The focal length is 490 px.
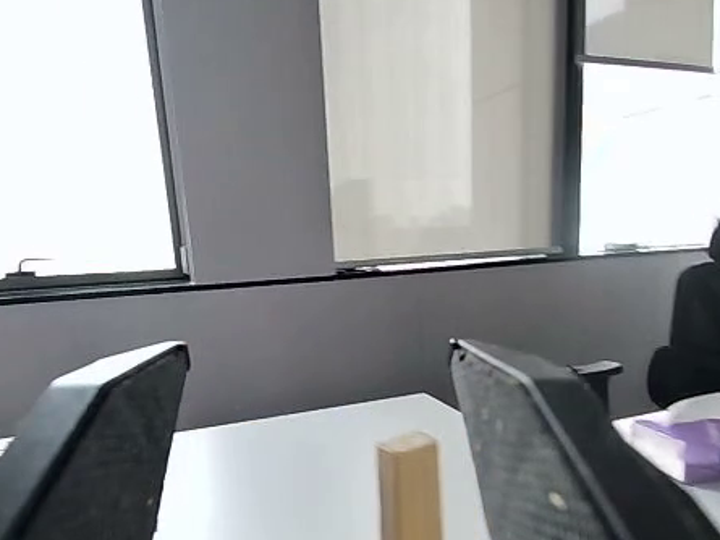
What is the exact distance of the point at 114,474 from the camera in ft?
0.228

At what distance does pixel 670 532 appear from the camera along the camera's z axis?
5.2 cm

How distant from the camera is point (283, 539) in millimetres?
540

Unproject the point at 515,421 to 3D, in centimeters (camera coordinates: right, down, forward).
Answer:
(2.4, 2.3, 7.5)

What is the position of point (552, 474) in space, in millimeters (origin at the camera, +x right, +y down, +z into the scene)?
(26, 27, 64)

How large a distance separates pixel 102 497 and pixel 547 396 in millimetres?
66

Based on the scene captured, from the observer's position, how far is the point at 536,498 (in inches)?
2.67

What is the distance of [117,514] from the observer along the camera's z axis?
0.070 meters

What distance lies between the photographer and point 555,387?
73mm

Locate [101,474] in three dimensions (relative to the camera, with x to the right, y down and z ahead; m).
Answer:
(-0.037, 0.029, 0.066)

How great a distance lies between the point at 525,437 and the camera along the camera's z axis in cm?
7.2

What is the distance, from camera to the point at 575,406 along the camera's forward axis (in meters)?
0.070

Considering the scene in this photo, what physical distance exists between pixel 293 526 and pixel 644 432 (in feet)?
1.716

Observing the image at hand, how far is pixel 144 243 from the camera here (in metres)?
1.491

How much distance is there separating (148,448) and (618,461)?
7.2 centimetres
